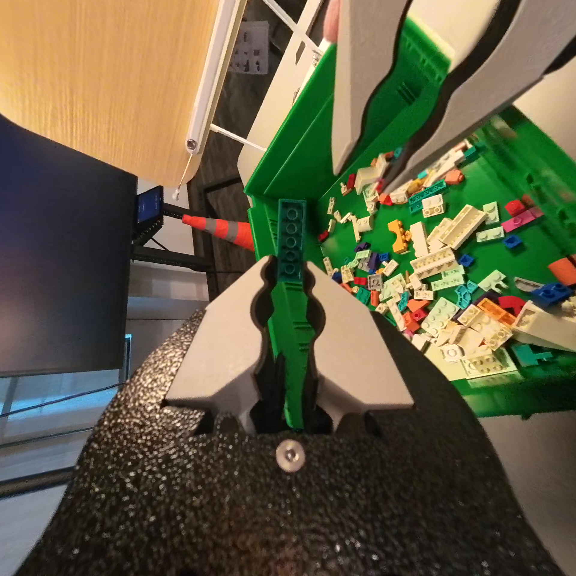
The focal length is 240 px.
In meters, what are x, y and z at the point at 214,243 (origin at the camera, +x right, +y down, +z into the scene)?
(-0.861, -0.519, 2.835)

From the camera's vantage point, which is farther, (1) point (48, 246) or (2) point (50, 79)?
(1) point (48, 246)

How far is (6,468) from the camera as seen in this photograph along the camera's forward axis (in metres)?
1.551

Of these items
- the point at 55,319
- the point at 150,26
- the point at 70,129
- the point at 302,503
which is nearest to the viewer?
the point at 302,503

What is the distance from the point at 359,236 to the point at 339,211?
5.6 cm

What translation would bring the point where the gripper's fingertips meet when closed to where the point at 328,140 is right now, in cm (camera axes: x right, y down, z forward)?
(4.6, -15.1, 12.1)

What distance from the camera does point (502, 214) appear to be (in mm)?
181

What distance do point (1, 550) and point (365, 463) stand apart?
2573 mm

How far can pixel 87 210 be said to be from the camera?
1.175m

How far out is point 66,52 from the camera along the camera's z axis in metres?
0.254

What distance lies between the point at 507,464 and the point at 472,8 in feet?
1.221

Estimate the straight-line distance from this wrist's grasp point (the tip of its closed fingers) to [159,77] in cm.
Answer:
29.5

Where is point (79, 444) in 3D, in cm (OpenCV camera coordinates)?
(-153.2, 114.8, 177.7)

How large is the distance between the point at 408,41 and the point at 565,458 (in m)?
0.293

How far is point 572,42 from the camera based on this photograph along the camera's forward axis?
73 mm

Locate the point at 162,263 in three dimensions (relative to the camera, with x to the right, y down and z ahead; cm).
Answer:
(-72.3, -14.2, 138.7)

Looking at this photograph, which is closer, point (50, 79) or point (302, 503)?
point (302, 503)

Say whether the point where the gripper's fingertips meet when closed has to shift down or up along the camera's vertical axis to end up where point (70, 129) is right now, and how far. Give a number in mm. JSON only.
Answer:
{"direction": "up", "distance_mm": 179}

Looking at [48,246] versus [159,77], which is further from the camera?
[48,246]

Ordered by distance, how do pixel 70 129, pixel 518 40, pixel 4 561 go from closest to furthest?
pixel 518 40 → pixel 70 129 → pixel 4 561

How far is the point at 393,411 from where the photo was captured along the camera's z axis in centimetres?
6.2

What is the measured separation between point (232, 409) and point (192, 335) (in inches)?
1.18

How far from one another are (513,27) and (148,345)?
2.773m

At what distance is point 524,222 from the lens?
0.168 meters

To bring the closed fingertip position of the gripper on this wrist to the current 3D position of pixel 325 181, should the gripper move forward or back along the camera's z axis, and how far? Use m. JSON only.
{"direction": "forward", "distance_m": 0.170}

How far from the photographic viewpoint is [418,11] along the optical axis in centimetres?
25.4

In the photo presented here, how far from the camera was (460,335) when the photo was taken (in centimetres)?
19.1
